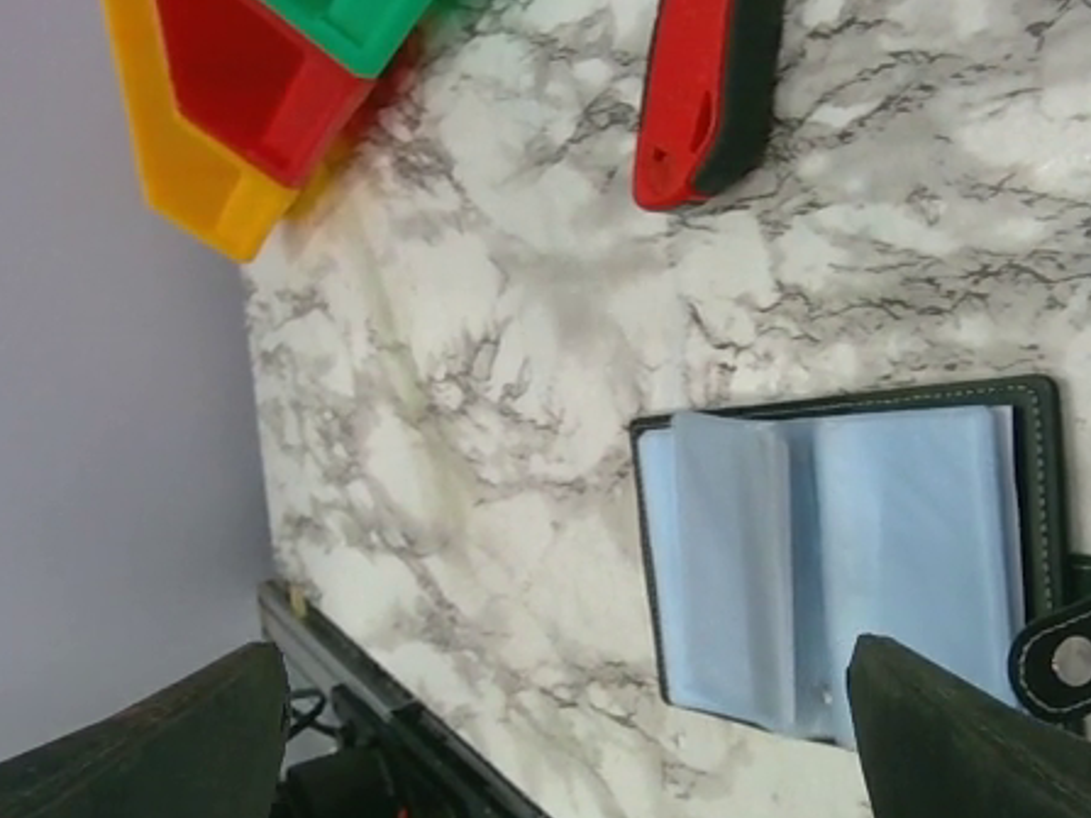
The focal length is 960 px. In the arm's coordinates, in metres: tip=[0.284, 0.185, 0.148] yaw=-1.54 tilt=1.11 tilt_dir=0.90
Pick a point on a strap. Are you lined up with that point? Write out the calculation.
Strap: pixel (1082, 655)
Where the gripper would land if lowered straight down: (1038, 539)
Error right in the image ≈ 0.022 m
Error up in the image ≈ -0.017 m
Image right, in the arm's axes = (cos(yaw), sin(yaw)) = (cos(-1.54), sin(-1.54)) = (0.031, -1.000)
Image up, in the arm's axes = (-sin(yaw), cos(yaw)) = (1.000, 0.031)
Move = error right × image right + error up × image up = 0.022 × (0.031, -1.000) + (-0.017) × (1.000, 0.031) = (-0.016, -0.023) m
Goal = tip + move = (0.284, 0.185) + (-0.016, -0.023) = (0.268, 0.162) m
Distance to move = √((-0.016)² + (-0.023)²) = 0.028 m
Lined up (within 0.02 m)? 0.028 ≥ 0.02, so no
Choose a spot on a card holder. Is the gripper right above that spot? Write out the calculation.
Card holder: pixel (801, 540)
Where the gripper would land if lowered straight down: (1038, 539)
Error right in the image ≈ -0.069 m
Error up in the image ≈ -0.015 m
Image right, in the arm's axes = (cos(yaw), sin(yaw)) = (cos(-1.54), sin(-1.54)) = (0.031, -1.000)
Image up, in the arm's axes = (-sin(yaw), cos(yaw)) = (1.000, 0.031)
Move = error right × image right + error up × image up = -0.069 × (0.031, -1.000) + (-0.015) × (1.000, 0.031) = (-0.017, 0.069) m
Goal = tip + move = (0.284, 0.185) + (-0.017, 0.069) = (0.267, 0.254) m
Distance to move = √((-0.017)² + 0.069²) = 0.071 m
Lined up (within 0.02 m)? 0.071 ≥ 0.02, so no
